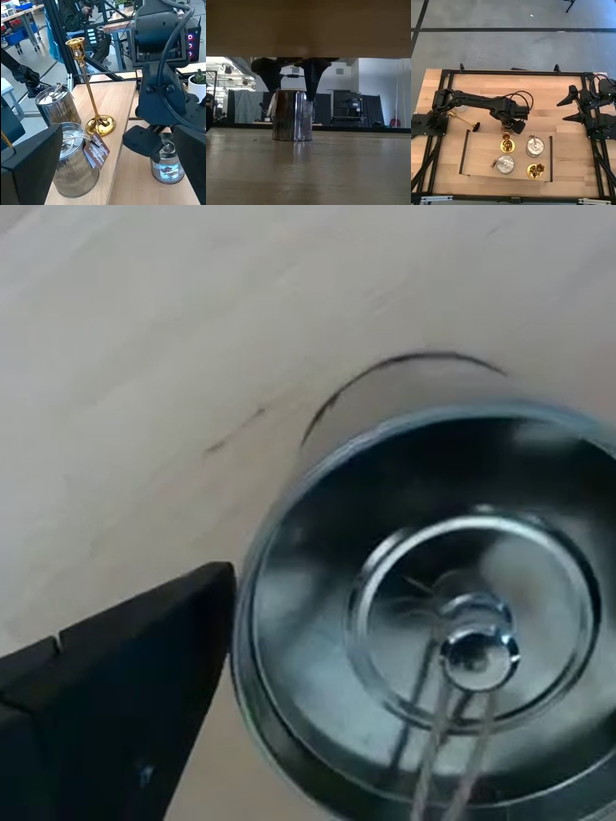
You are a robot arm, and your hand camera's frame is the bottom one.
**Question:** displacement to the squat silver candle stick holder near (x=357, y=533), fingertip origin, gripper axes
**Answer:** It needs 1.6 centimeters left, 1.8 centimeters up and 1.5 centimeters back.

